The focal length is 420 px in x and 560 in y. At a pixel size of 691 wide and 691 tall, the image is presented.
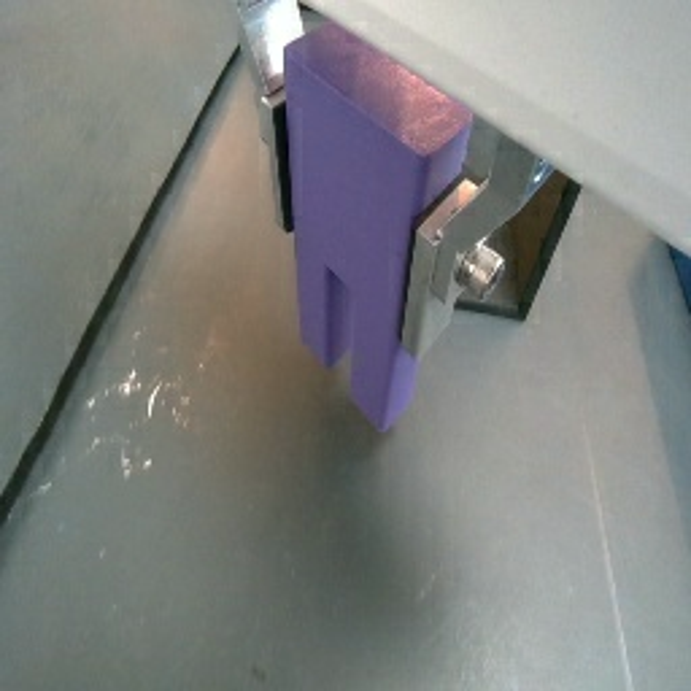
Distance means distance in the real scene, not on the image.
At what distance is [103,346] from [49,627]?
100 millimetres

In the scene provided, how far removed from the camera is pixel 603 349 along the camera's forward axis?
22.5 centimetres

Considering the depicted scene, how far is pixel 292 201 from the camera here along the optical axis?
15.6 cm

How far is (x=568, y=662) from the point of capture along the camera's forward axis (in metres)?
0.155

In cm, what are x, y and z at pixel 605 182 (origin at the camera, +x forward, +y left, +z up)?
(6.4, -4.1, 1.9)

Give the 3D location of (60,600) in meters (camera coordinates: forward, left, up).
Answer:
(0.160, 0.106, -0.074)

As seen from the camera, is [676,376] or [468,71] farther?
[676,376]

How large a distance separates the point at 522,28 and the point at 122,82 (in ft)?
0.887

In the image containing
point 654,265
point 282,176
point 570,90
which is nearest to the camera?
point 570,90

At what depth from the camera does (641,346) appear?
22.7cm

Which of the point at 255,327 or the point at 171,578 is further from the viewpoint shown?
the point at 255,327

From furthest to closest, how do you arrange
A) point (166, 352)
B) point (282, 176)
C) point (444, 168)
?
point (166, 352), point (282, 176), point (444, 168)

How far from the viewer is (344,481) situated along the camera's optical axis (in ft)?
0.610

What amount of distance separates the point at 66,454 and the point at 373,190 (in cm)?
16.5

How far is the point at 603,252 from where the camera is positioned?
0.858 ft

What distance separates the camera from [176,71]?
11.81 inches

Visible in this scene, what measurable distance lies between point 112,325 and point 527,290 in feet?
0.722

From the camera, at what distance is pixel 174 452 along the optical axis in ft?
0.624

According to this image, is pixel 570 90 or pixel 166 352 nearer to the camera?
pixel 570 90

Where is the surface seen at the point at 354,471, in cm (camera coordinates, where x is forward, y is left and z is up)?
(18.8, -0.8, -4.2)

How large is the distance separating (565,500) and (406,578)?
7.7 cm

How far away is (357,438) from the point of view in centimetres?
19.6

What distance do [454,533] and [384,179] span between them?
0.117 meters
